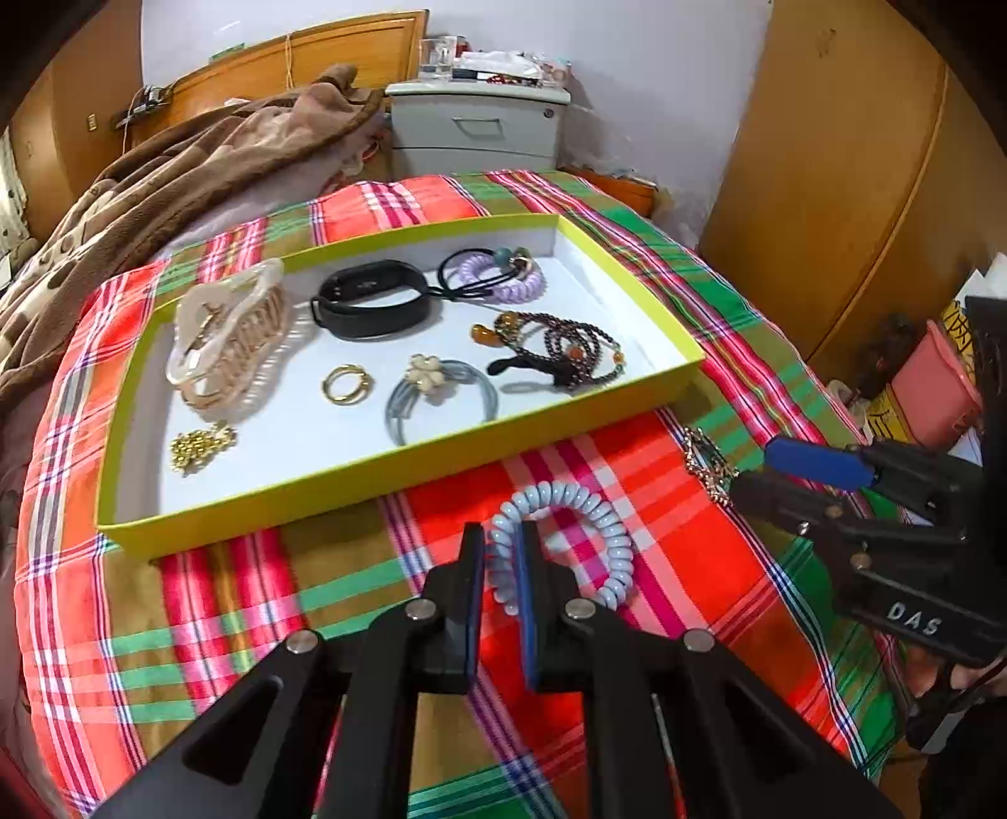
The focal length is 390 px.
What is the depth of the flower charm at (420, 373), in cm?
17.0
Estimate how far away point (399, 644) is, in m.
0.066
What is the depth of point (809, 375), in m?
0.223
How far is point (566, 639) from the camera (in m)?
0.073
